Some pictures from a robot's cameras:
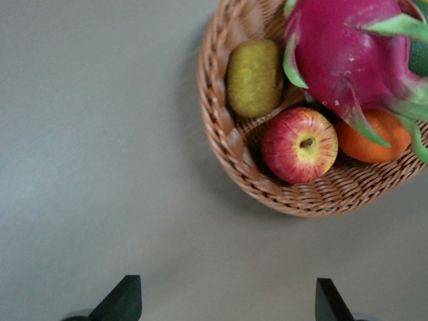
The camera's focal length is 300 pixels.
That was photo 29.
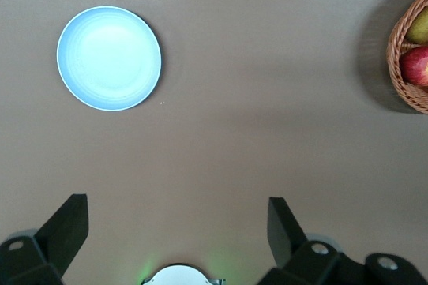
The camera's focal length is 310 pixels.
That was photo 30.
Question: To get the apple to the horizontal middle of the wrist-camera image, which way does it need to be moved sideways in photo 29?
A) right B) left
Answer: B) left

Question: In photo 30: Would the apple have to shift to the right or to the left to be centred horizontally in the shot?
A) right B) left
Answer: B) left

